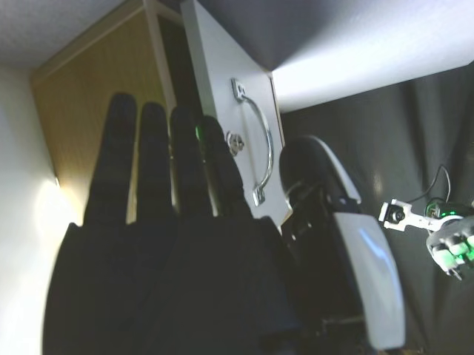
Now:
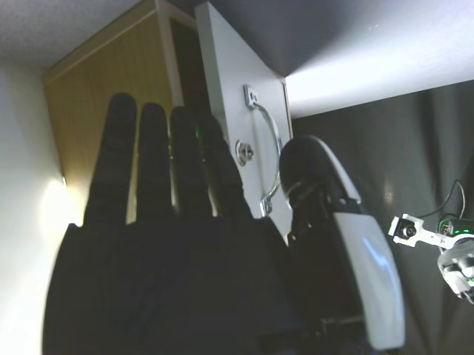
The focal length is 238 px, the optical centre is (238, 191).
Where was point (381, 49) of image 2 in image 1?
[364, 41]
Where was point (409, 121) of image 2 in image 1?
[394, 111]
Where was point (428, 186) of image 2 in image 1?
[414, 174]
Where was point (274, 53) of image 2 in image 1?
[260, 48]
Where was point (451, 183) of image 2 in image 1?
[436, 168]
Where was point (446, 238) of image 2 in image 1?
[434, 221]
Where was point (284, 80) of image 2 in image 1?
[270, 74]
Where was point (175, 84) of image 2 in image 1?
[166, 80]
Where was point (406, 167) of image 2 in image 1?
[393, 156]
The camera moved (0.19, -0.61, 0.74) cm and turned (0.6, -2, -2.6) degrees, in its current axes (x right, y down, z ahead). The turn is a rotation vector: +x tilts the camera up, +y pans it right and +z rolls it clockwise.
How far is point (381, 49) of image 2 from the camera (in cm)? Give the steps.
In image 1: (364, 41)
Lens distortion: too large to triangulate
Depth by eye ≈ 35.8 cm
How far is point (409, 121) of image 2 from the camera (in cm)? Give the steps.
In image 1: (394, 111)
Lens distortion: too large to triangulate
Depth by eye ≈ 76.7 cm
